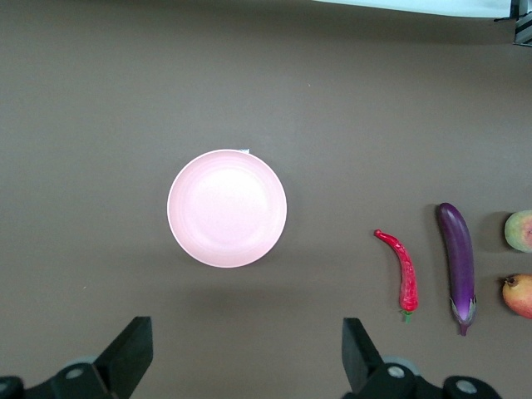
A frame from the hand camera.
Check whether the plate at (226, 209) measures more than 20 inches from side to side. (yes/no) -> no
